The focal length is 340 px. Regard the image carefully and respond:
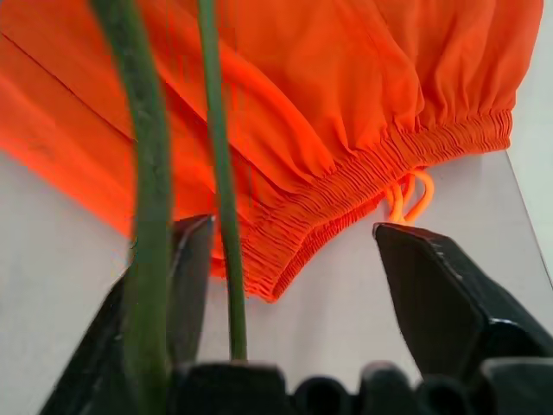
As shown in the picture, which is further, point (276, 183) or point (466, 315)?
point (276, 183)

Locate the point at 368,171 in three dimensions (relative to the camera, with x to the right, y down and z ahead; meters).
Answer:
(0.048, -0.018, 0.172)

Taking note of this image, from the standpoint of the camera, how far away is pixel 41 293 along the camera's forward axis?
0.162m

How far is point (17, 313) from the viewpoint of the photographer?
158 millimetres

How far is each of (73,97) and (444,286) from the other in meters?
0.169

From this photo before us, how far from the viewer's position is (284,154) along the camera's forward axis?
15.9cm

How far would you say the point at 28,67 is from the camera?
5.98 inches

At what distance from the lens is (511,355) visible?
5.9cm

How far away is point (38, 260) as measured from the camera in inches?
6.39

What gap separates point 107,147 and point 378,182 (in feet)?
0.433

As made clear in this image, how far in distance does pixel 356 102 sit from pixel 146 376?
15.6cm

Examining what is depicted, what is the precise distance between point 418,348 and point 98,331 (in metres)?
0.067

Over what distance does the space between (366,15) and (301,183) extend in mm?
95

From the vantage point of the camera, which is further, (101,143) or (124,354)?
(101,143)

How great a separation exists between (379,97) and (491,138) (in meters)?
0.074

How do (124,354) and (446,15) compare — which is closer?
(124,354)

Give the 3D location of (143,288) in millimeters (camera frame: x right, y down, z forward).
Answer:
(-28, 17, 73)

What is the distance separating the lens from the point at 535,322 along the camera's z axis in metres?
0.059

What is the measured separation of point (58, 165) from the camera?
0.523 feet

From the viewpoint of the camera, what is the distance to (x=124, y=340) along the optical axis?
6.4 cm

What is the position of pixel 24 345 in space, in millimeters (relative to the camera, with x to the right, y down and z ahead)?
(-115, 64, 157)
